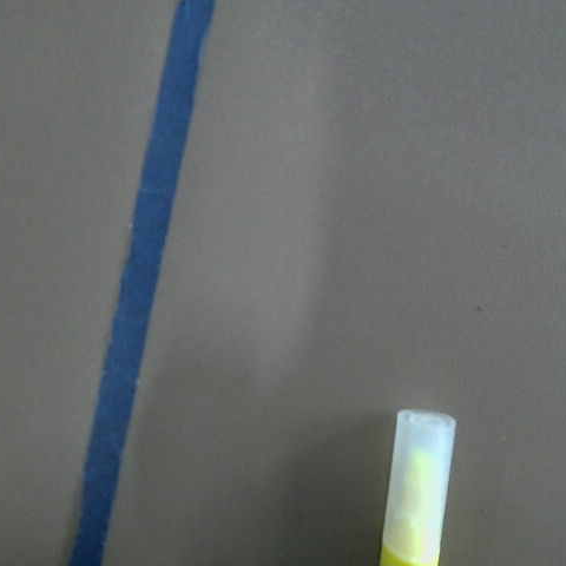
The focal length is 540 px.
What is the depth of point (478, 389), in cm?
15.3
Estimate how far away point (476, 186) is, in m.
0.15
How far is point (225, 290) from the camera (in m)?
0.15
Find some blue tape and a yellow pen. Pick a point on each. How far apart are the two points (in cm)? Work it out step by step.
Blue tape: pixel (192, 18), depth ≈ 14.7 cm
Yellow pen: pixel (425, 433), depth ≈ 14.5 cm
Difference in the image plane ≈ 12.8 cm
Depth difference = 14.7 - 14.5 = 0.2 cm
Straight-line distance = sqrt(difference in the image plane^2 + depth difference^2) = sqrt(12.8^2 + 0.2^2) = 12.8 cm
